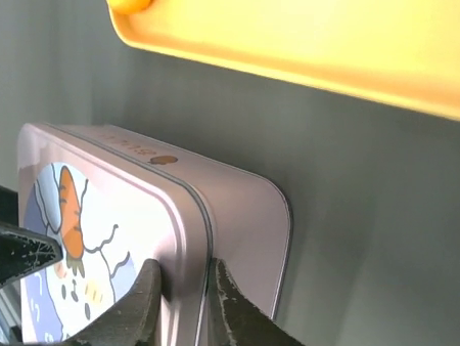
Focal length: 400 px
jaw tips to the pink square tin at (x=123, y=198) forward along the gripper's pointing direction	2.5 cm
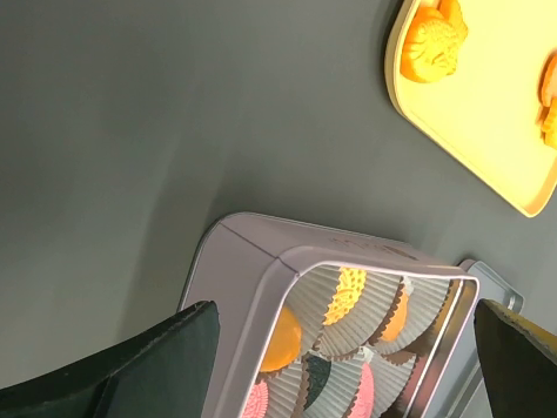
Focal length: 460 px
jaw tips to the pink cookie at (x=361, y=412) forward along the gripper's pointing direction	3.6 cm
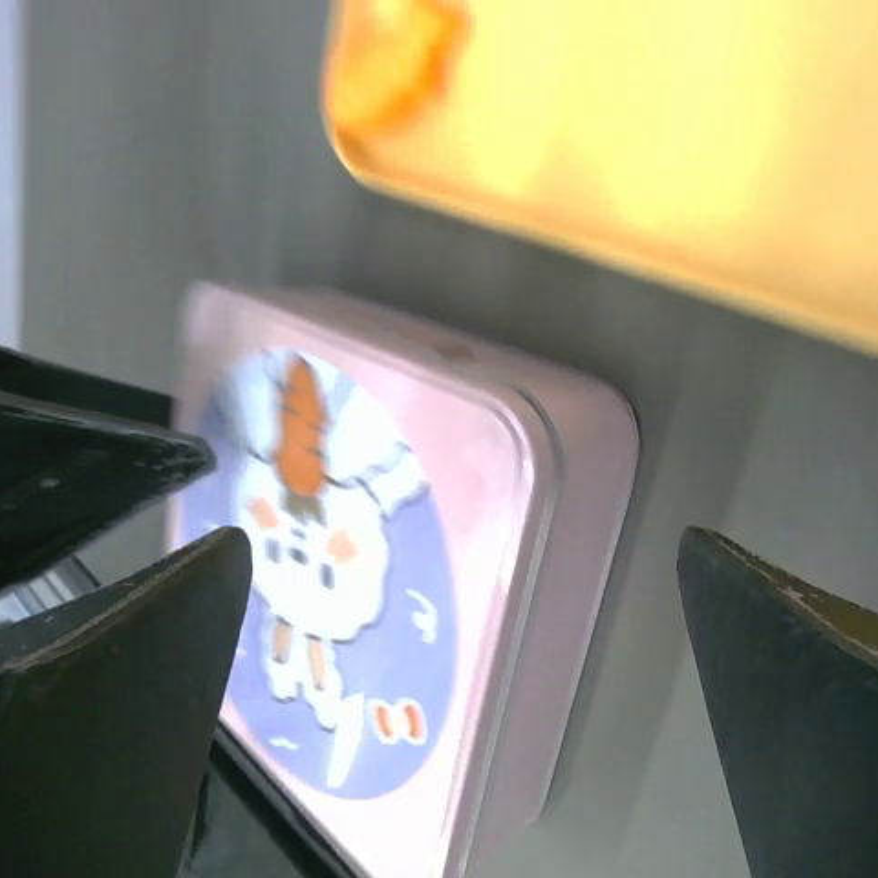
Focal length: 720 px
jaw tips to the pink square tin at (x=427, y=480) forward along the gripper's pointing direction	4.9 cm
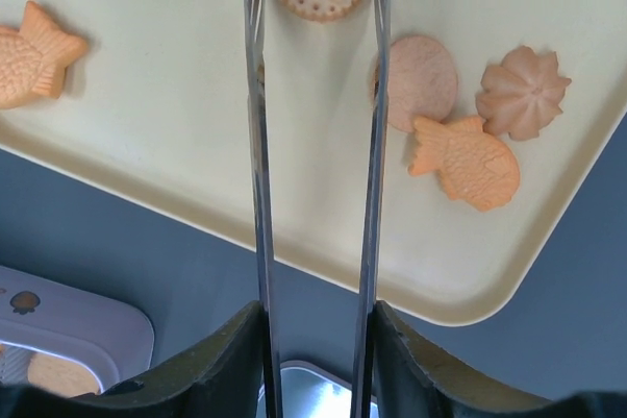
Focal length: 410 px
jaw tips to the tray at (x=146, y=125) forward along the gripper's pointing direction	10.5 cm
